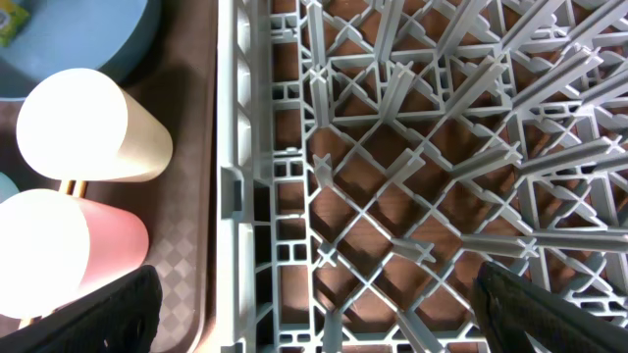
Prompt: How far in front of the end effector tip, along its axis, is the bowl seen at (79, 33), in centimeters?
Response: 26.8 cm

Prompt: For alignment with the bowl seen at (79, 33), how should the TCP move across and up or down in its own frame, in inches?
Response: left: 9.1 in, up: 2.7 in

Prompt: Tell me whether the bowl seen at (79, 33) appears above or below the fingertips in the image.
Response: above

